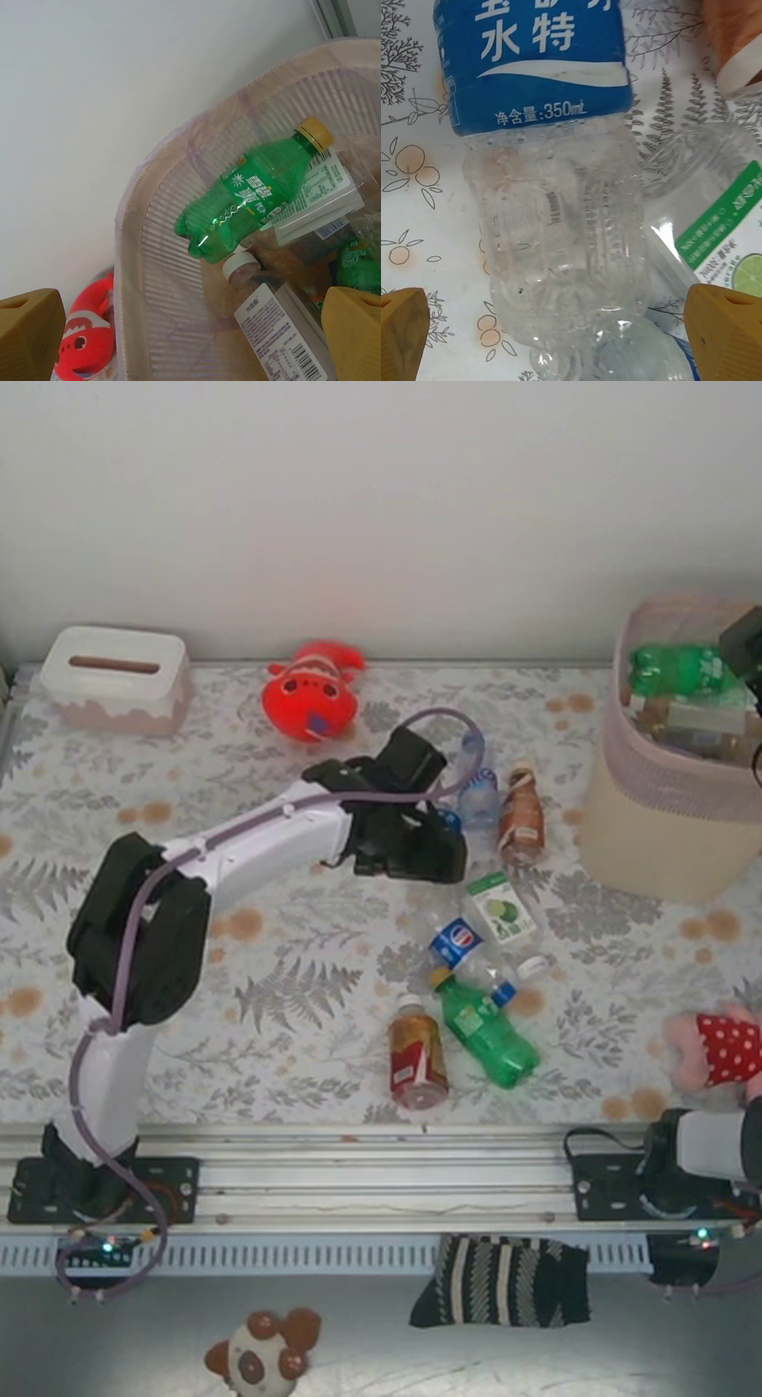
> remaining fingertip advance to the lime-labelled bottle @ (739, 237)?
approx. 0.047 m
> Would the gripper still be short of the blue label @ (537, 82) after advancing 0.04 m in the direction it points? Return a boolean.
false
> need to line up on the blue label @ (537, 82), how much each way
0.006 m left, 0.057 m up
> For the next grasp on the lime-labelled bottle @ (739, 237), shift left or shift right?
right
